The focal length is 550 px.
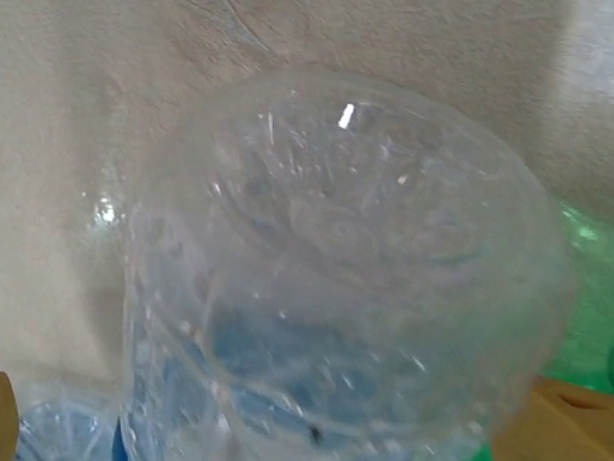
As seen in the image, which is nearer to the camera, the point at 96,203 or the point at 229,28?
the point at 229,28

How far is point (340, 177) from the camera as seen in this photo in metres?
0.108

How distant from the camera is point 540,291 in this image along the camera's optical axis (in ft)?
0.394

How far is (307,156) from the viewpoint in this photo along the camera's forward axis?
10.8 centimetres

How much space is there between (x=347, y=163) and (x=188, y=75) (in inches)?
1.38

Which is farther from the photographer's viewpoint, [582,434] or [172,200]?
[172,200]

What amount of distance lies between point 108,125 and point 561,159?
0.090 m

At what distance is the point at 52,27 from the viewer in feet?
0.330

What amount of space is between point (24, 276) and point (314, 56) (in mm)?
107

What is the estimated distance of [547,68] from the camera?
95 millimetres

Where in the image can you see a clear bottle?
(335, 329)

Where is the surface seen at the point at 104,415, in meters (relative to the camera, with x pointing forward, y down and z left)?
(0.183, 0.062, 0.068)

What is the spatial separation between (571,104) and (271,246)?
0.058 meters

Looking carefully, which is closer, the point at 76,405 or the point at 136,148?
the point at 136,148

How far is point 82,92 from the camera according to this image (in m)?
0.109

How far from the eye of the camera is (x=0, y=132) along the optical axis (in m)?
0.119

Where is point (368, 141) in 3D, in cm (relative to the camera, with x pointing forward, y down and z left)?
(10.6, -1.7, -1.2)

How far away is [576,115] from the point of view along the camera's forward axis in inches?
3.92
